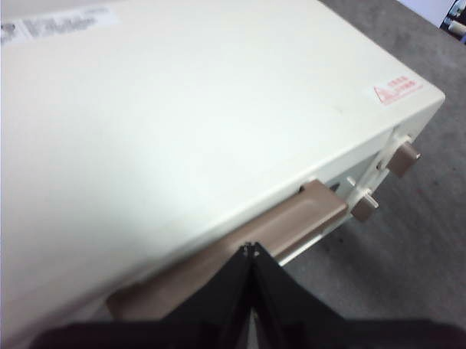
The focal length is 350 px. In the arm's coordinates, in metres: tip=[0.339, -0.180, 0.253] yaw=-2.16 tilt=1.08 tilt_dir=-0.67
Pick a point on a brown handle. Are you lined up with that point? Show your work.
Brown handle: pixel (299, 218)
Where the gripper would land if lowered vertically: (241, 306)
Offset right in the picture ≈ 0.033 m
Offset up in the picture ≈ 0.056 m
Picture right, in the arm's axes = (cos(yaw), sin(yaw)) = (cos(-2.16), sin(-2.16)) = (-0.556, -0.831)
Picture up, in the arm's axes = (-sin(yaw), cos(yaw)) = (0.831, -0.556)
Move = offset right × picture right + offset up × picture up = 0.033 × (-0.556, -0.831) + 0.056 × (0.831, -0.556) = (0.028, -0.059) m
Target = tip + move = (0.339, -0.180) + (0.028, -0.059) = (0.367, -0.239) m
Distance to move = √(0.028² + (-0.059)²) = 0.065 m
Lined up (within 0.02 m)? 0.065 ≥ 0.02, so no
